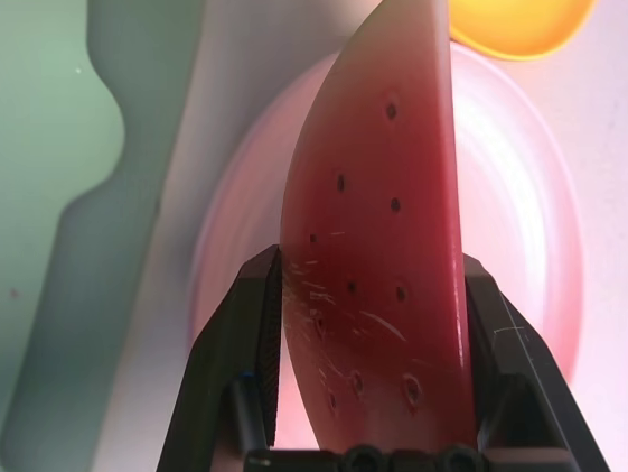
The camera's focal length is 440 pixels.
Q1. What's the distance to the spot at pixel (x=153, y=304) from the camera position (cm)?
A1. From where the picture was taken, the spot at pixel (x=153, y=304) is about 13.3 centimetres away.

Q2. Quick check: how far is the spot at pixel (x=255, y=133) from the spot at pixel (x=560, y=331) (cm)?
A2. In the real scene, the spot at pixel (x=255, y=133) and the spot at pixel (x=560, y=331) are separated by 19.1 centimetres, point to point.

Q3. Let me know the depth of the spot at pixel (x=255, y=133). [cm]
A3. Seen from the camera, the spot at pixel (x=255, y=133) lies at a depth of 15.1 centimetres.

Q4. Find the depth of the spot at pixel (x=138, y=7). [cm]
A4. The spot at pixel (x=138, y=7) sits 12.8 centimetres from the camera.

Q5. Depth-wise, the spot at pixel (x=560, y=331) or the spot at pixel (x=215, y=88): which comes first?
A5. Weighing the spot at pixel (x=560, y=331) against the spot at pixel (x=215, y=88) for camera distance, the nearer is the spot at pixel (x=215, y=88).

Q6. How far away does the spot at pixel (x=617, y=94) sit from the point where this was shot (cm)?
A6. The range from the camera to the spot at pixel (x=617, y=94) is 25.1 centimetres.

Q7. Distance from the spot at pixel (x=153, y=304) to the spot at pixel (x=138, y=7) (cm)?
A7. The spot at pixel (x=138, y=7) and the spot at pixel (x=153, y=304) sit about 8.8 centimetres from each other.

